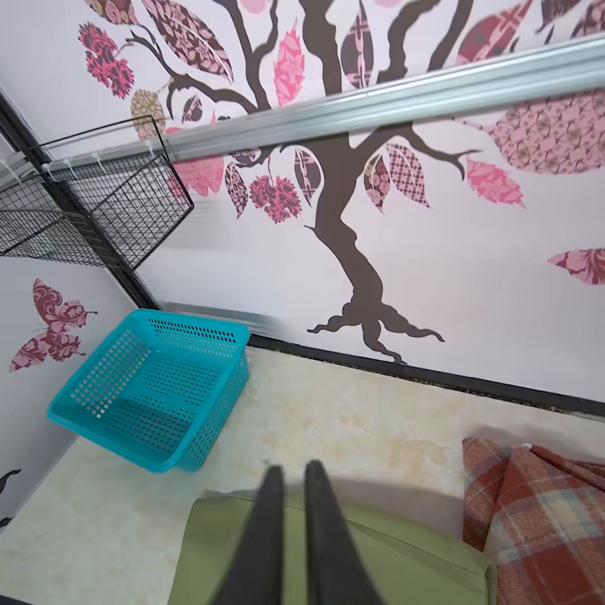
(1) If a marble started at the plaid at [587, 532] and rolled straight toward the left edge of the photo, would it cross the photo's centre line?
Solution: Yes.
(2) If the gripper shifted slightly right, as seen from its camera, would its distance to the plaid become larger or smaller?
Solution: Smaller.
